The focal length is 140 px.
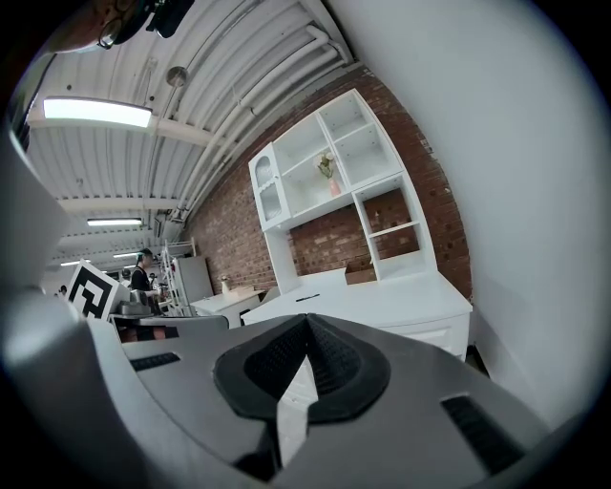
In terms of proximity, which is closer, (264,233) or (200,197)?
(264,233)

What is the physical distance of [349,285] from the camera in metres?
0.841

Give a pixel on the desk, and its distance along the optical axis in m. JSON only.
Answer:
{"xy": [383, 301], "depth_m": 0.495}

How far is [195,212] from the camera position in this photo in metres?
2.776

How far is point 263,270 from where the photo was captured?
5.358ft

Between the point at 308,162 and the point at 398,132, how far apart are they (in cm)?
72.1

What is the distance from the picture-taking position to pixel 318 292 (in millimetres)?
884

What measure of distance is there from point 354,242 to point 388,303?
2.098 ft

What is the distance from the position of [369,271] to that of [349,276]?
12.5 centimetres

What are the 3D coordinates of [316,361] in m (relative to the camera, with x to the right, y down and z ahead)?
(0.006, 0.087, 0.089)

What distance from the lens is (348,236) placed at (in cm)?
107.9

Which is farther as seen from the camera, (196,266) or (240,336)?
(196,266)

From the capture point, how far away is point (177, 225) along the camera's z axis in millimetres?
2939

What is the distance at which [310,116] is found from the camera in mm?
810

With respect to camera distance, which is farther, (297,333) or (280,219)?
(280,219)

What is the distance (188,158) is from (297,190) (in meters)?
2.212

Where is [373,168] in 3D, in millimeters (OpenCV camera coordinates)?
(448, -512, 869)

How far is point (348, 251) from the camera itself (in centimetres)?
108.9
